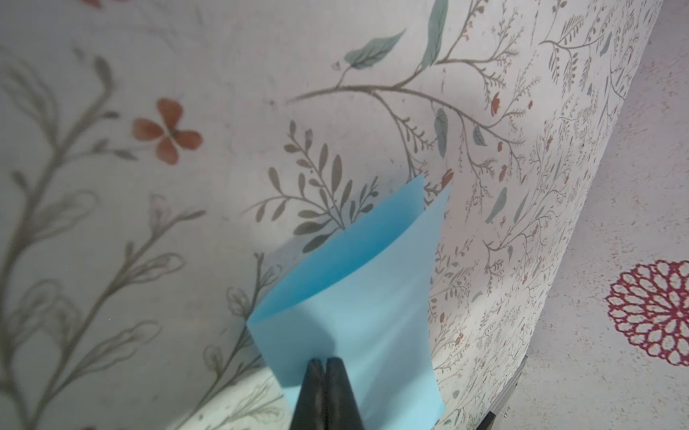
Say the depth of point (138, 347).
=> Roughly 2.5 in
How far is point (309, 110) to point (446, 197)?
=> Roughly 3.5 in
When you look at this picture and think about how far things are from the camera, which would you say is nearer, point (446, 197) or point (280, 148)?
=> Point (280, 148)
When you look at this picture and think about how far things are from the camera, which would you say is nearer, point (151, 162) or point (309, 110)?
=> Point (151, 162)
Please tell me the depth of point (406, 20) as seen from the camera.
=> Roughly 3.7 in
